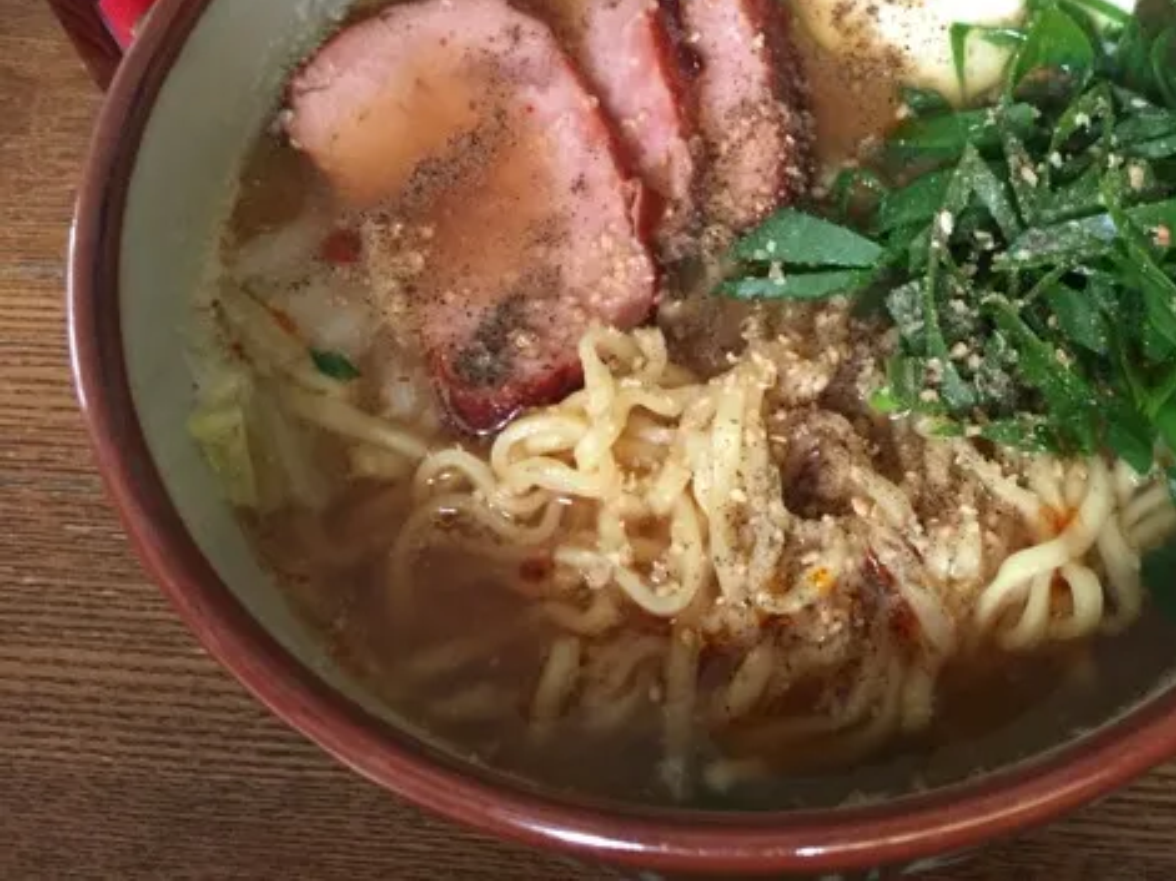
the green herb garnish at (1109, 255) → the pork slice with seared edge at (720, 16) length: 6.7cm
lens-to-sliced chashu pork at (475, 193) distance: 29.9cm
